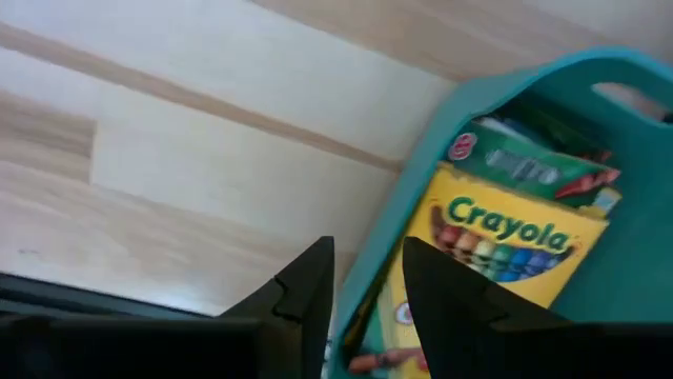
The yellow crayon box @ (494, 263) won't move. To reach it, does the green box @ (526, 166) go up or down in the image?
down
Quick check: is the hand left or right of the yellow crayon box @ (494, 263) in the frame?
left
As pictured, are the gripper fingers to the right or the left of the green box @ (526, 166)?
left
